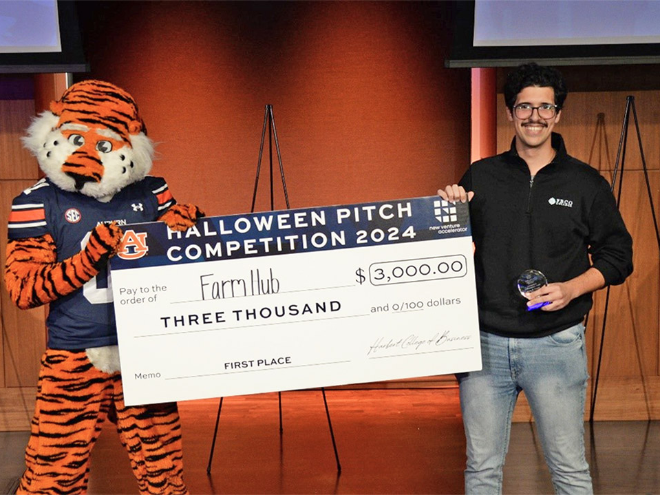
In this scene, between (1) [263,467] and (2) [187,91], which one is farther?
(2) [187,91]

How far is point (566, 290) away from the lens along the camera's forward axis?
227cm

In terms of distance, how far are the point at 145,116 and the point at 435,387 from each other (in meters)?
2.46

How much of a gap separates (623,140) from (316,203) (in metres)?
1.83

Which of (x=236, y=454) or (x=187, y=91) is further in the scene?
(x=187, y=91)

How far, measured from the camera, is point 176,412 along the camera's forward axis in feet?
8.43

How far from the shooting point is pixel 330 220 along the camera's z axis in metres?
2.49

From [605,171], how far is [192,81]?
8.05 feet

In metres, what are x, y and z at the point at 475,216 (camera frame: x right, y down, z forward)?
(0.45, -0.09, 2.47)

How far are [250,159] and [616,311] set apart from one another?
2.29 meters

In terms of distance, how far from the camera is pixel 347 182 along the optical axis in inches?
196

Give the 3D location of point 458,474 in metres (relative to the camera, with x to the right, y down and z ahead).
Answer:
(0.56, 1.00, 3.54)

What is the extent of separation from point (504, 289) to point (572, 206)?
0.31 m

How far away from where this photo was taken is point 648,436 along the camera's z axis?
162 inches

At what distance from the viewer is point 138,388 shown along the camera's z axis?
2.37m

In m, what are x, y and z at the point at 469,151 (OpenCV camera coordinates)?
(0.85, -0.59, 4.95)

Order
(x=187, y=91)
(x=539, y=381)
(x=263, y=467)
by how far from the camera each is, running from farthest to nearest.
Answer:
(x=187, y=91)
(x=263, y=467)
(x=539, y=381)

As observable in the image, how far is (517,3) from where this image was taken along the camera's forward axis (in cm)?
394

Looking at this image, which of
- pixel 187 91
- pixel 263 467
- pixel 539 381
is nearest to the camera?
pixel 539 381

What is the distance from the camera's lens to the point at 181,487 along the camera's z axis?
2.52 meters

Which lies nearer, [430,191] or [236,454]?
[236,454]

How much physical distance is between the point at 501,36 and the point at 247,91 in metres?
1.65

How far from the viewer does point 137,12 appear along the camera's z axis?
15.9 feet
